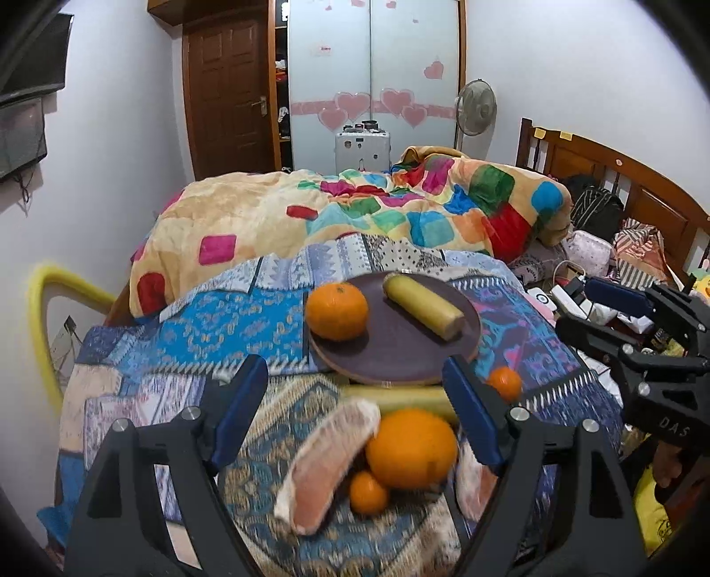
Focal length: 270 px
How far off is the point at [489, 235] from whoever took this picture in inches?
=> 24.9in
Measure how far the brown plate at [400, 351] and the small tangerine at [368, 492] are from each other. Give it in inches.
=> 6.3in
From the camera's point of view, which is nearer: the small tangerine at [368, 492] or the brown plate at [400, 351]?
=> The small tangerine
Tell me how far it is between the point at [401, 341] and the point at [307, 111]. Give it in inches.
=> 78.8in
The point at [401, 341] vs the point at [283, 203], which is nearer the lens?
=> The point at [401, 341]
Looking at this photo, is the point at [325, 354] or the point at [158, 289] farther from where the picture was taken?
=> The point at [158, 289]
